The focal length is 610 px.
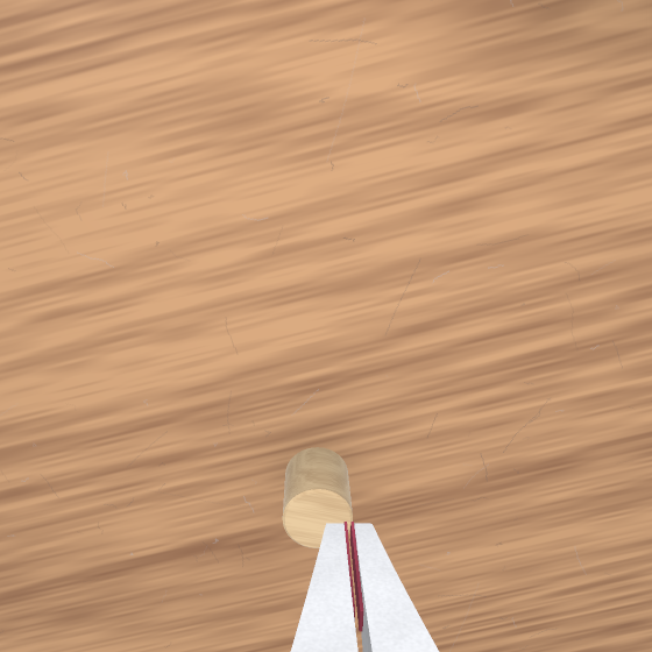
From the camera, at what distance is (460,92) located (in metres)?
0.180

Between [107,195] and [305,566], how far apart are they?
0.499 ft

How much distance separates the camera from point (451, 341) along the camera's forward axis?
0.675ft

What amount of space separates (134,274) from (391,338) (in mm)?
86

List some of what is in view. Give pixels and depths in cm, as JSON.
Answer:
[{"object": "cylinder", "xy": [316, 495], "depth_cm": 19.2}]

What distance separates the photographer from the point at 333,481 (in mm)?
199

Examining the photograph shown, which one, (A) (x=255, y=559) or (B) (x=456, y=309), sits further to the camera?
(A) (x=255, y=559)

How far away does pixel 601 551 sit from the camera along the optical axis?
0.773ft

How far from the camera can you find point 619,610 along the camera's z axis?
246 millimetres

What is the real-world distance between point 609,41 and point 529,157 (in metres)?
0.038

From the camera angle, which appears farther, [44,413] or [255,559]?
[255,559]

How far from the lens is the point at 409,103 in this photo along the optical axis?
181 mm

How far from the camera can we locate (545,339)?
0.677 feet

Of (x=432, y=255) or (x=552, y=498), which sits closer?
(x=432, y=255)

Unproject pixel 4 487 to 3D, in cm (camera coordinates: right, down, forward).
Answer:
(-11.5, 5.8, 22.0)

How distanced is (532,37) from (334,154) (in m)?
0.065

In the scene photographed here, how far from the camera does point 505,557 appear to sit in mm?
235

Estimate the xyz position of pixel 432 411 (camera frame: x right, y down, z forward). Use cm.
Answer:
(3.7, 3.0, 21.4)
